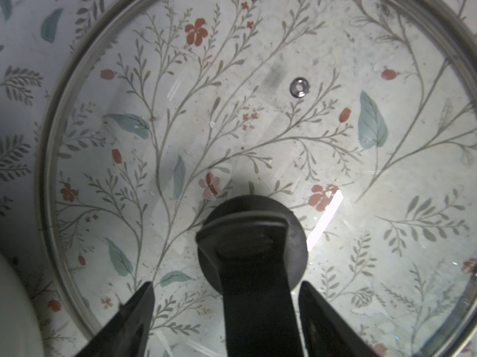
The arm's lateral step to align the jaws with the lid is 2.7 inches right.
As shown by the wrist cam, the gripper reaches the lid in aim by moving up.
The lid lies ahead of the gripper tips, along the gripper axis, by 2.5 inches.
